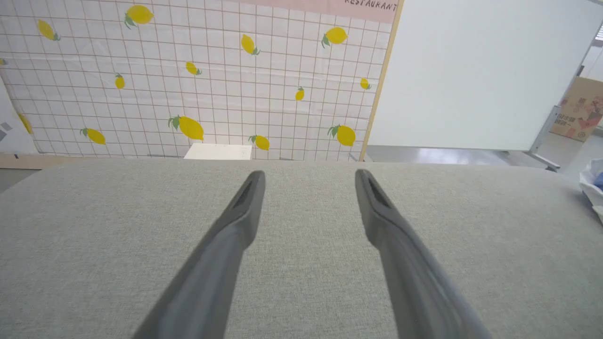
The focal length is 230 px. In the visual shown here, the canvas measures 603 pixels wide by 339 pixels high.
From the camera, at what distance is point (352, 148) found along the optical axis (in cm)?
96.9

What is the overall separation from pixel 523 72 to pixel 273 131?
4.038ft

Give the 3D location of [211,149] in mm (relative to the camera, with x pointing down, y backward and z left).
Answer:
(-42, -855, 336)

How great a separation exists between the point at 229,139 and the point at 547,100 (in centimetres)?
162.5

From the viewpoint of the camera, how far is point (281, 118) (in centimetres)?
86.7

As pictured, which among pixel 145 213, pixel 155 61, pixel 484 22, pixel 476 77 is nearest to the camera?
pixel 145 213

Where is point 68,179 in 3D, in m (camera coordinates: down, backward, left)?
(0.026, -0.316, 0.336)

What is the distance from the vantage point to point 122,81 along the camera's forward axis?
0.736 meters

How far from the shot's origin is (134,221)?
0.820ft

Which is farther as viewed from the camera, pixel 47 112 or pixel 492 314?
pixel 47 112

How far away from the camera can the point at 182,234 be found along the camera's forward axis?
24.1 cm

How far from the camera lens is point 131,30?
66.6cm

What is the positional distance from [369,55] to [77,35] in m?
0.917

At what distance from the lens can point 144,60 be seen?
2.335 ft

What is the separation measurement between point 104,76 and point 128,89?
3.00 inches

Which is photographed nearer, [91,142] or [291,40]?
[291,40]

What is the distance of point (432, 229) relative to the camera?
278 mm

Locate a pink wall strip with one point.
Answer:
(330, 4)
